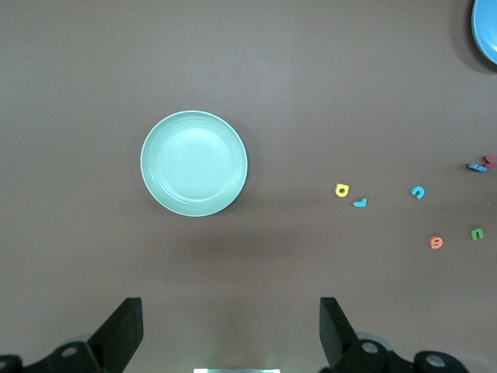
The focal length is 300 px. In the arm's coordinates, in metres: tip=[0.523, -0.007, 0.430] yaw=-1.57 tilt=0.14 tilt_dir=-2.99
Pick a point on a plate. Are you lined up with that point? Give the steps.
Plate: pixel (194, 155)
Where the gripper would land: (240, 173)
Offset right in the image ≈ -0.088 m
Offset up in the image ≈ 0.034 m
Image right, in the arm's axes = (cos(yaw), sin(yaw)) = (cos(-1.57), sin(-1.57)) = (0.001, -1.000)
Image up, in the arm's axes = (-sin(yaw), cos(yaw)) = (1.000, 0.001)
Move = offset right · image right + offset up · image up = -0.088 · (0.001, -1.000) + 0.034 · (1.000, 0.001) = (0.034, 0.088) m
Target = tip + move = (0.523, -0.007) + (0.034, 0.088) = (0.557, 0.081) m
Distance to move = √(0.034² + 0.088²) = 0.094 m
Lined up (within 0.02 m)? 0.094 ≥ 0.02, so no
